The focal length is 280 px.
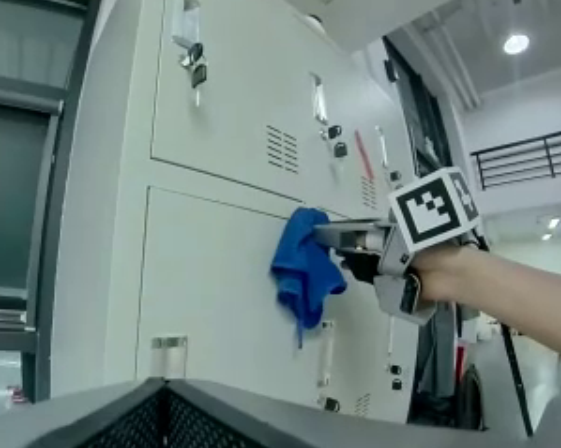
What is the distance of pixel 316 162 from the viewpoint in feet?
1.62

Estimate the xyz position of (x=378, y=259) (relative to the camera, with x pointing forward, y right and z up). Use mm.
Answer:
(383, 125, -43)

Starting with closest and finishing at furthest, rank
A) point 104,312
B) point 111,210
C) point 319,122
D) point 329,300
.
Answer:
point 104,312, point 111,210, point 329,300, point 319,122

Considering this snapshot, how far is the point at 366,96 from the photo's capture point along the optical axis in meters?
0.75

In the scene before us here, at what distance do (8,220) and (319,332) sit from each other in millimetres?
986

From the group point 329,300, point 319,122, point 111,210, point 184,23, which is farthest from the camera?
point 319,122

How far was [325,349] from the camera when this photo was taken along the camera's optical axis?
45.4cm

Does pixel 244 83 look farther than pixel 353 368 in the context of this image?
No

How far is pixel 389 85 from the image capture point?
2497 mm

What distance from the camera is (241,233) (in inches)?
13.31

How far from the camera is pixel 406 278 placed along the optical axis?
1.111 ft

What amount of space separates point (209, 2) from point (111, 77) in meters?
0.19

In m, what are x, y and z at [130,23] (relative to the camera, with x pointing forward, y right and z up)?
(0.298, -0.170, 0.274)

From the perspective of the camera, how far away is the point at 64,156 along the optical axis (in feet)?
2.45

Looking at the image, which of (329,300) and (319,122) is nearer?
(329,300)

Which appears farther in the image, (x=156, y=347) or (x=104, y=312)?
(x=156, y=347)

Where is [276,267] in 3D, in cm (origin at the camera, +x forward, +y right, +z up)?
(36.7, -0.3, -5.4)

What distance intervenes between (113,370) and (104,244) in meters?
0.12

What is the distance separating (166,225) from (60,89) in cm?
98.3

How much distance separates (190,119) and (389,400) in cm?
77.6

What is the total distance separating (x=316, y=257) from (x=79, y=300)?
32.2cm

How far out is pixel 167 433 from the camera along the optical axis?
8.6 cm

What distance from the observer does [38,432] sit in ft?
0.15
